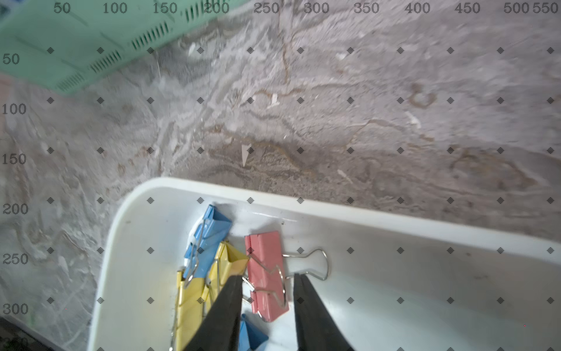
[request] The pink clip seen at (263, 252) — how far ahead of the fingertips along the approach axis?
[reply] 4.1 cm
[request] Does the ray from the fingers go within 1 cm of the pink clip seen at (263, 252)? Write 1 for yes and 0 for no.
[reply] 0
